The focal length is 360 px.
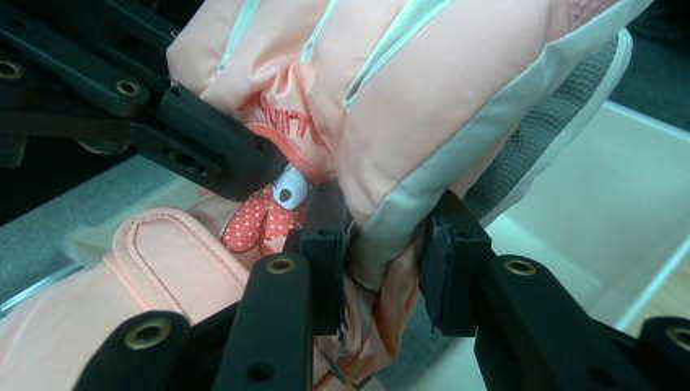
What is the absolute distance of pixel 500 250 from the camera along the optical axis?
0.304m

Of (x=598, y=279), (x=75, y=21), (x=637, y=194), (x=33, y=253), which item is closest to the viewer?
(x=75, y=21)

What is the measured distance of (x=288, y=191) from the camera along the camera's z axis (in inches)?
3.86

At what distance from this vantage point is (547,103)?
11.3 cm

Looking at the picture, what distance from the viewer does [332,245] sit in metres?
0.072

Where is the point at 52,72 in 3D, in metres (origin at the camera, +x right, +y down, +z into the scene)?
(-0.063, -0.027, 0.076)

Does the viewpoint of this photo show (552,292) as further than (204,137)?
No

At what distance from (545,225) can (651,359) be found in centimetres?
26.7

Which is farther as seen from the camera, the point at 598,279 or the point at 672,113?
the point at 672,113

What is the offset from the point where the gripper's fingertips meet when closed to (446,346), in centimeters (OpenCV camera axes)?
(6.8, 10.7, 15.2)

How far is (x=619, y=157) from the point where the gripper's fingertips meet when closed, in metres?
0.192

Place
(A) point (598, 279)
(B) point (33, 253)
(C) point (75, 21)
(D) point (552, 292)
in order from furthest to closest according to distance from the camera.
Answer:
(B) point (33, 253) → (A) point (598, 279) → (C) point (75, 21) → (D) point (552, 292)

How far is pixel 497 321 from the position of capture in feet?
0.211

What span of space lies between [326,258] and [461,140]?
36mm

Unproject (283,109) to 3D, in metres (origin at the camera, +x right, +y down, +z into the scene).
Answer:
(-0.018, -0.026, 0.107)

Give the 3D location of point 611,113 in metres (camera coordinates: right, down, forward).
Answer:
(0.155, -0.048, 0.204)

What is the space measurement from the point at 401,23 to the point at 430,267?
54 mm

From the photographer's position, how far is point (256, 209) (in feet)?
0.326

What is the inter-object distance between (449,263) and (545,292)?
0.061ft

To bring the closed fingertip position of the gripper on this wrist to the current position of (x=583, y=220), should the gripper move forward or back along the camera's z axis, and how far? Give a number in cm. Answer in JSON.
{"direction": "forward", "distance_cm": 14.8}

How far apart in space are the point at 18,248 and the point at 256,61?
1.404 m

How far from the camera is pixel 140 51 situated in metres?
0.118

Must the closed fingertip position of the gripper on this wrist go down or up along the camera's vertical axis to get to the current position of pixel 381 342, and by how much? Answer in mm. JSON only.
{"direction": "down", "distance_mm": 36}

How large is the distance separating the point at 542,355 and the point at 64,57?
0.350ft

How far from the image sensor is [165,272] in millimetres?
91

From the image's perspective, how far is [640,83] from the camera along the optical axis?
125.7 centimetres

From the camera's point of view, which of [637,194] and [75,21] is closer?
[75,21]
